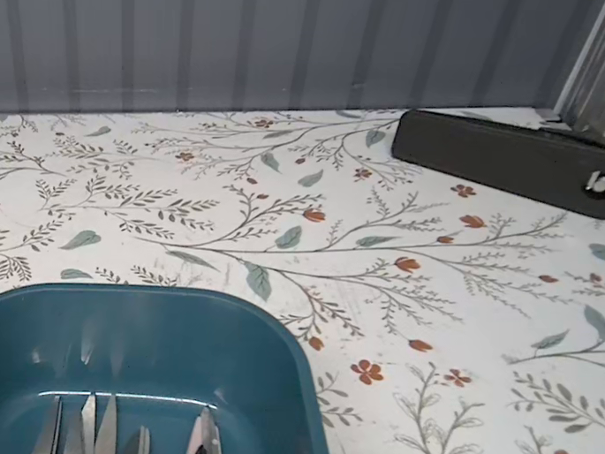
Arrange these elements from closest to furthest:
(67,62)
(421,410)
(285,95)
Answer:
1. (421,410)
2. (67,62)
3. (285,95)

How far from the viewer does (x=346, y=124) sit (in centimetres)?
62.2

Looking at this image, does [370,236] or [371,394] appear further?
[370,236]

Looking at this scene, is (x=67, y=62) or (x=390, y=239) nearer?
(x=390, y=239)

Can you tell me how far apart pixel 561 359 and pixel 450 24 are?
0.34 meters

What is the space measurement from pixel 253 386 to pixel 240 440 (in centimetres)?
2.8

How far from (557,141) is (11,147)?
16.99 inches

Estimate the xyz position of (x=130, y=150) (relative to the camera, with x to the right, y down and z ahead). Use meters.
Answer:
(-0.154, -0.068, 0.543)

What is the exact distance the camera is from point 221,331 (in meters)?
0.30

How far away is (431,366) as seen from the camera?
379 millimetres

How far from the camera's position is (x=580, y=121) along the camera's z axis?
694mm

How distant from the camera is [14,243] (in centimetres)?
41.2

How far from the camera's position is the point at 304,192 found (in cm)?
51.4

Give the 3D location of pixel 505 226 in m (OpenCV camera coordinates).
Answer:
(0.130, 0.005, 0.507)

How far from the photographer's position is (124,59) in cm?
59.7

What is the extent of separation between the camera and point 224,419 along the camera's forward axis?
1.018 feet

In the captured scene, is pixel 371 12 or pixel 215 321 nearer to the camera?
pixel 215 321

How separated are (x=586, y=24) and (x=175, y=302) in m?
0.50

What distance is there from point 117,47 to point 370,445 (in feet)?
1.42

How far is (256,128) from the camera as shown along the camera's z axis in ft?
1.96

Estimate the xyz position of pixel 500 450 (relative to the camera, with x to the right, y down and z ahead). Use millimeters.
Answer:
(92, 105, 338)

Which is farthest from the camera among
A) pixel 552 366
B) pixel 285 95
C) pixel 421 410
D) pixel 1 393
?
pixel 285 95

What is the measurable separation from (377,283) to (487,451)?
0.13 metres
